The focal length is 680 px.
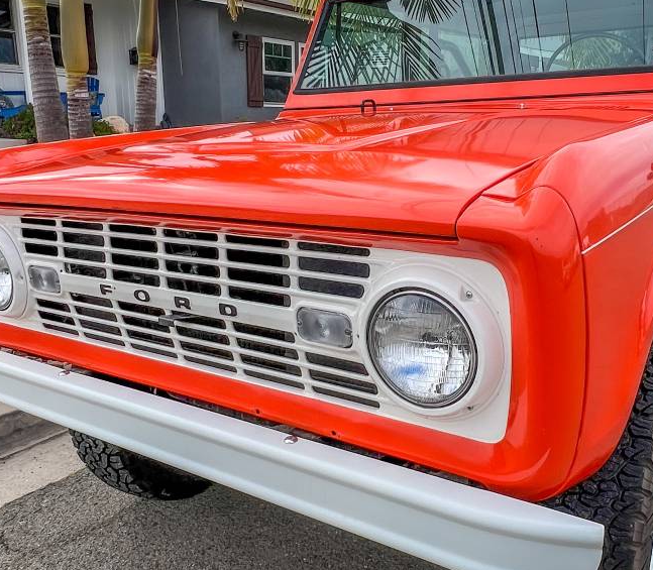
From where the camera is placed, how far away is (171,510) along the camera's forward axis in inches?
98.9

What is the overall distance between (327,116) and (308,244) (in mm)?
1455

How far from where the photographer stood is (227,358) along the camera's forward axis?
1.57 meters

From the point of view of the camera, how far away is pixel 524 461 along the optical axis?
1.16 meters

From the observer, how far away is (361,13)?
9.59 feet

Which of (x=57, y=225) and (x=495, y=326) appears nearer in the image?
(x=495, y=326)

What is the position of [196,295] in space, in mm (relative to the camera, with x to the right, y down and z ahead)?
(-282, 20, 1511)

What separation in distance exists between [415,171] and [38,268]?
43.9 inches

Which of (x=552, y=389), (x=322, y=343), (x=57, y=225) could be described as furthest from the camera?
(x=57, y=225)

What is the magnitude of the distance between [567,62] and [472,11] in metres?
0.45

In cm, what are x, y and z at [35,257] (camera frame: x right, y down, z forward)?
(-76, -8, 186)

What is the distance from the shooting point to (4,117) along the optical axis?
34.8 ft

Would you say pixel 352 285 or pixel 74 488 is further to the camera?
pixel 74 488

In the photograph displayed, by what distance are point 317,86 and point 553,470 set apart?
2.23m

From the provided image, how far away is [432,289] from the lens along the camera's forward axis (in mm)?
1165

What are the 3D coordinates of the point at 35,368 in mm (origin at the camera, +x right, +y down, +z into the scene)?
(-751, 215, 1841)

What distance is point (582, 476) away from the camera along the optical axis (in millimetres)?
1226

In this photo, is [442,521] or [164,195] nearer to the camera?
[442,521]

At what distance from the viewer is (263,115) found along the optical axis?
1427cm

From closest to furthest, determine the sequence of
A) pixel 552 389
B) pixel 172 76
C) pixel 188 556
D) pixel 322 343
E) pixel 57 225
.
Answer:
pixel 552 389 → pixel 322 343 → pixel 57 225 → pixel 188 556 → pixel 172 76

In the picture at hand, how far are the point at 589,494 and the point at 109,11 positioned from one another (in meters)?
12.9

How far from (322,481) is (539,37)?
1.88 m

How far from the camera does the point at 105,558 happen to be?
7.50 feet
